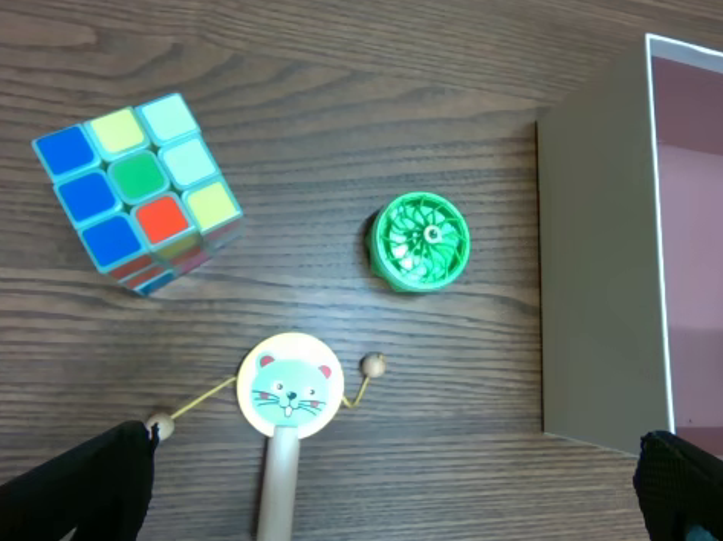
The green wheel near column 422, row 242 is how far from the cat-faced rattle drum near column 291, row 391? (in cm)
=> About 9.7 centimetres.
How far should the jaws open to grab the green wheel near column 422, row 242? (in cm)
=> About 5.3 centimetres.
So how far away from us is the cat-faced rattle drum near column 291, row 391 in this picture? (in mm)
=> About 235 millimetres.
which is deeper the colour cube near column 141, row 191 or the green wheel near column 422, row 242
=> The green wheel.
